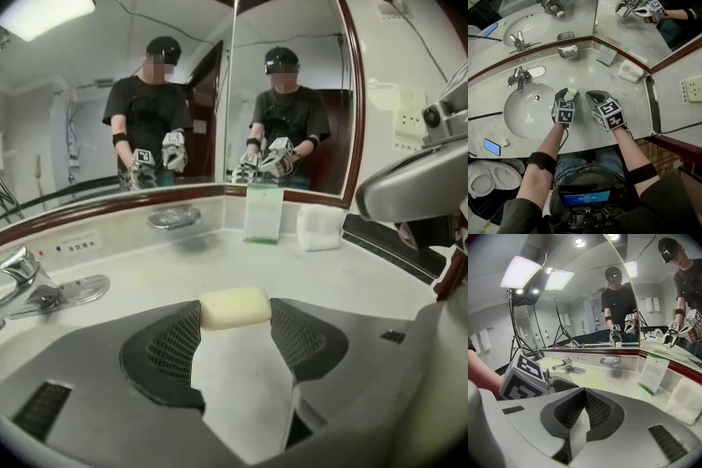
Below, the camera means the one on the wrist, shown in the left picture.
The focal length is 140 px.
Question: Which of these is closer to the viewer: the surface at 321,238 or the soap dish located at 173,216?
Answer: soap dish located at 173,216

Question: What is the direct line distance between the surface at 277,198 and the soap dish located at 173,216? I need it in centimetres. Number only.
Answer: 24.6

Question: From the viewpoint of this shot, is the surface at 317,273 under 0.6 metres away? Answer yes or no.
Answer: yes

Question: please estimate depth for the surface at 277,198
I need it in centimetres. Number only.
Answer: 32.6

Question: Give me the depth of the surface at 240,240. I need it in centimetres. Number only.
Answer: 36.2

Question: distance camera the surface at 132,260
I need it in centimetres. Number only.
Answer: 25.7

